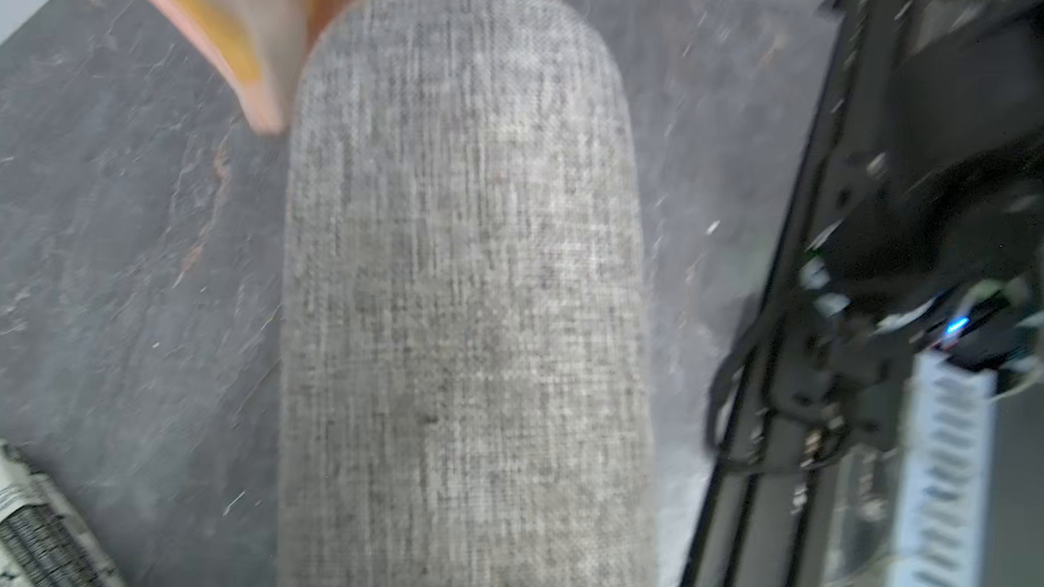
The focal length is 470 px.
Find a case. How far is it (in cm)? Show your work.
Position in the image: (465, 360)
Opposite edges: (282, 360), (644, 305)
Size in pixels = √((644 − 282)² + (360 − 305)²) = 366 px
Real size ≈ 5.9 cm
Distance = focal length × real size ÷ size in pixels = 470 × 5.9 ÷ 366 = 7.6 cm
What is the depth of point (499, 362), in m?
0.069
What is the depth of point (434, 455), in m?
0.068
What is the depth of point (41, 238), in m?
0.367
